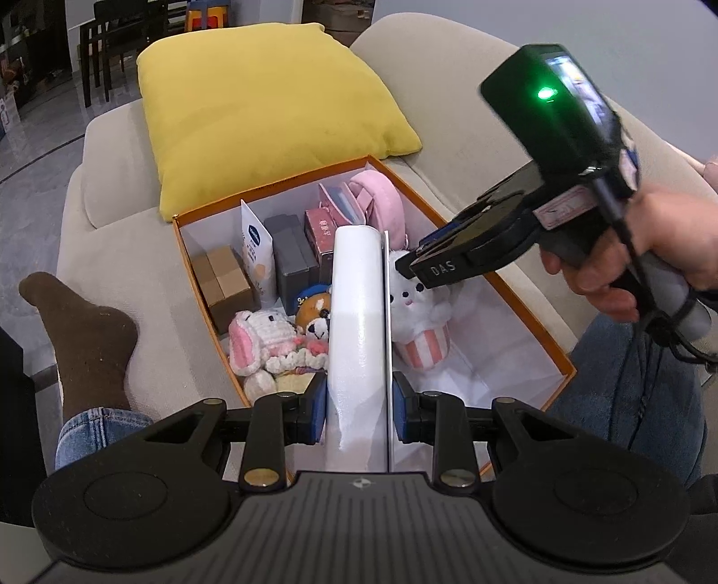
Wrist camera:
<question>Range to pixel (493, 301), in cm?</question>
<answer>28 centimeters</answer>
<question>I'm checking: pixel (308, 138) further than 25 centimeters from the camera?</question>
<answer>Yes</answer>
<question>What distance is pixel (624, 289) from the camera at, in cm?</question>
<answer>14 centimeters</answer>
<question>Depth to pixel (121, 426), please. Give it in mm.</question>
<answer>218 millimeters</answer>
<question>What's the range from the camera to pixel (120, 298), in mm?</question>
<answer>370 millimeters</answer>
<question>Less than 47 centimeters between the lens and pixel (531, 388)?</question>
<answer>Yes</answer>
